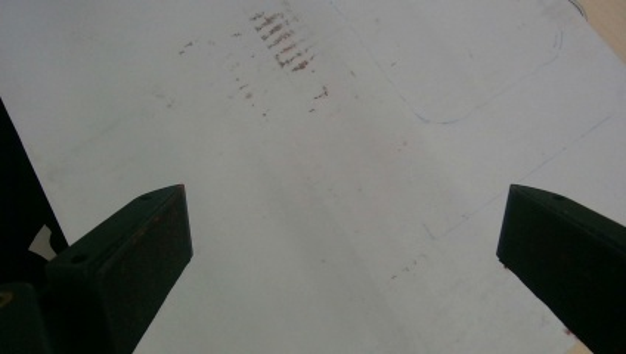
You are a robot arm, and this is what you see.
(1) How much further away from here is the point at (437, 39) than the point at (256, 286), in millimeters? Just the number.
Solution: 53
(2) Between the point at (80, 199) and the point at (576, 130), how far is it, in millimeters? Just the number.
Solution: 434
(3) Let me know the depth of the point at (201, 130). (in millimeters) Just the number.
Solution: 277
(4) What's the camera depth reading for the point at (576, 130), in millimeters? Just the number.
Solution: 287
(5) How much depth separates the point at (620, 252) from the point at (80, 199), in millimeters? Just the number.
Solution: 200
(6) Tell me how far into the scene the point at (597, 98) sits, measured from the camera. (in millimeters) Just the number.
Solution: 295
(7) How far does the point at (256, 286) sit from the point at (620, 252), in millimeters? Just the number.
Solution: 227
